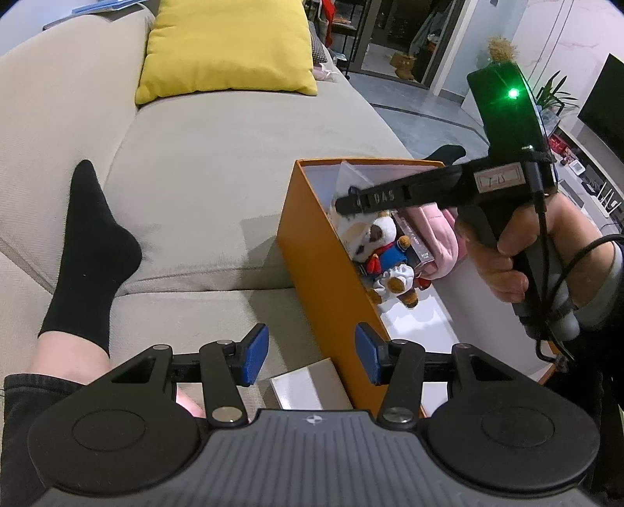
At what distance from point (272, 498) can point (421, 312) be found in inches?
12.43

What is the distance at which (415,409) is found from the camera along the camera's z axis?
0.062 metres

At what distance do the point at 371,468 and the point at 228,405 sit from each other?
38 mm

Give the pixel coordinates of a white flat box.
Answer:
(308, 384)

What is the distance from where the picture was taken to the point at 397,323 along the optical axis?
31.1cm

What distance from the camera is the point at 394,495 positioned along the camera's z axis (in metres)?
0.038

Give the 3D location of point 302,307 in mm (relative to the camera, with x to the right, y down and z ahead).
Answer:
(-10, 50, 310)

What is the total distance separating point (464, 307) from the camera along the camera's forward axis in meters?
0.319

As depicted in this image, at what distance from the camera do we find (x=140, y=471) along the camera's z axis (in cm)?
3.8

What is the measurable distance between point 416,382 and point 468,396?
1.6 centimetres

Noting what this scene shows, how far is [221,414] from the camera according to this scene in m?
0.061

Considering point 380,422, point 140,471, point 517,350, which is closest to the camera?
point 140,471

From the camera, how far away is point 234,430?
0.055 metres

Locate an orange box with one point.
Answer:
(312, 250)

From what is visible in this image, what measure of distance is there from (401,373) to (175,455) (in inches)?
2.54

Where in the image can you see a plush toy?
[384,250]

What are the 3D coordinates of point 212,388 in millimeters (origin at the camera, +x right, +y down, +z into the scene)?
(-27, 35, 72)

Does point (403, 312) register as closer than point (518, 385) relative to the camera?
No

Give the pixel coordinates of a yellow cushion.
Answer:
[230,47]

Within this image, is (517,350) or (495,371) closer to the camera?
(495,371)

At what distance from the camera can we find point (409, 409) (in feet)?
0.205
